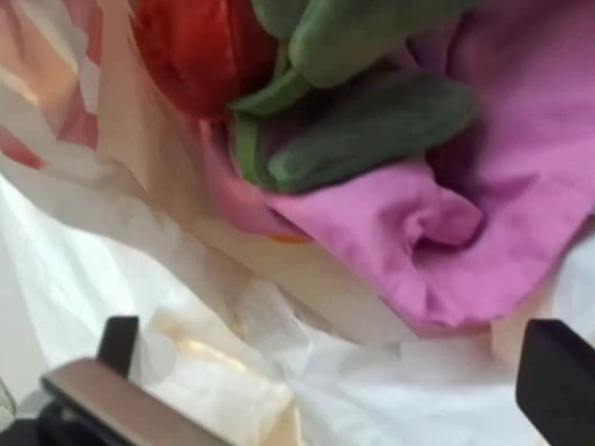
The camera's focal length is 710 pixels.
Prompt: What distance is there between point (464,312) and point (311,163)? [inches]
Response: Roughly 3in in a straight line.

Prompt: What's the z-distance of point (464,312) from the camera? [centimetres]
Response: 25cm from the camera.

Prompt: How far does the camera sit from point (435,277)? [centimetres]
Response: It's about 27cm away.

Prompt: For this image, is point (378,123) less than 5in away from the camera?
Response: No.

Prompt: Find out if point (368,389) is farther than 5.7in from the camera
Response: Yes.

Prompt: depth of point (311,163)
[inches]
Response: Maybe 10in.

